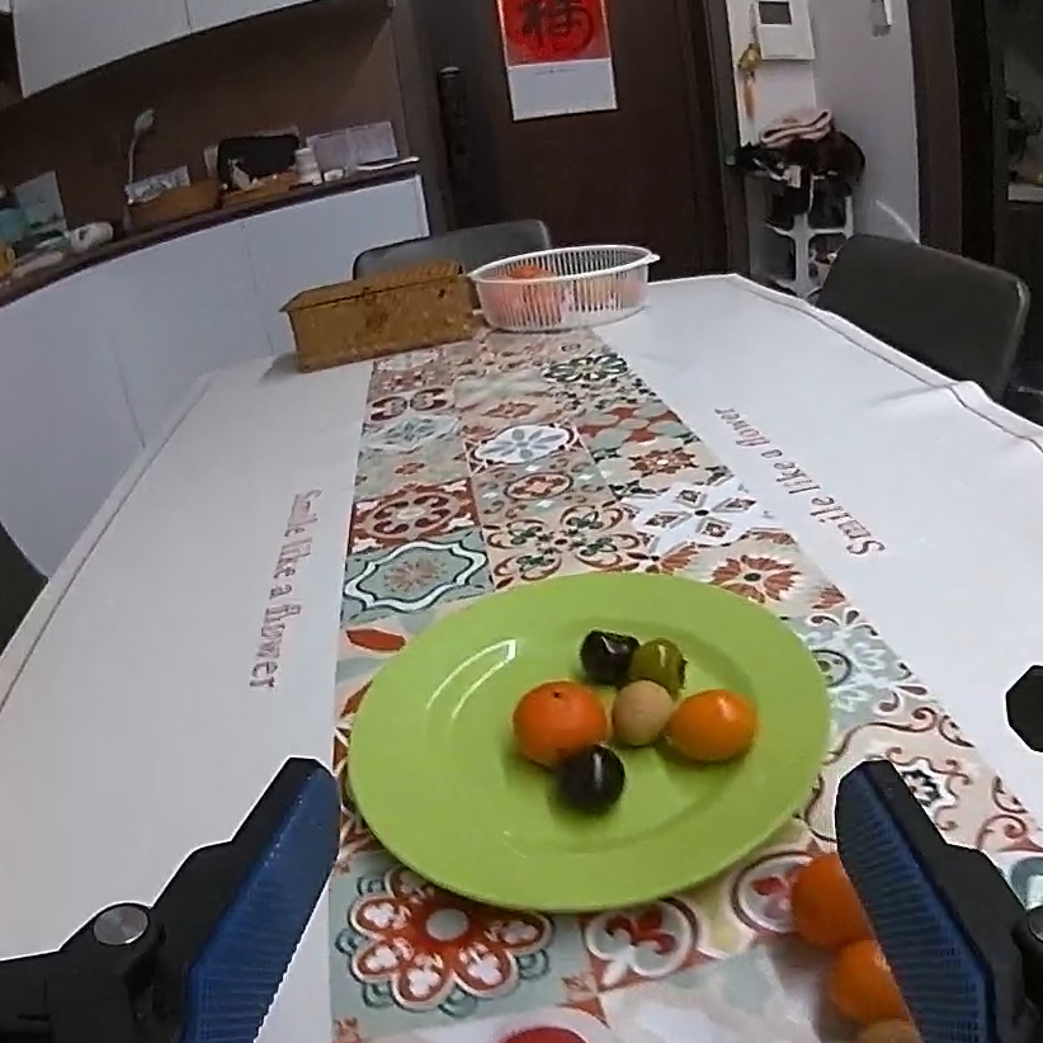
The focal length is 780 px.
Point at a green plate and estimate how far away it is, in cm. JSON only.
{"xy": [444, 787], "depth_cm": 33.1}
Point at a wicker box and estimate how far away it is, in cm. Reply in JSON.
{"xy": [416, 306], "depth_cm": 100.6}
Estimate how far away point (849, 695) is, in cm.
36.5
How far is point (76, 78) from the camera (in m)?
1.38
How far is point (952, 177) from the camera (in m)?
1.68
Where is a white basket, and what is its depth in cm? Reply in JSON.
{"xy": [565, 288], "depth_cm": 97.5}
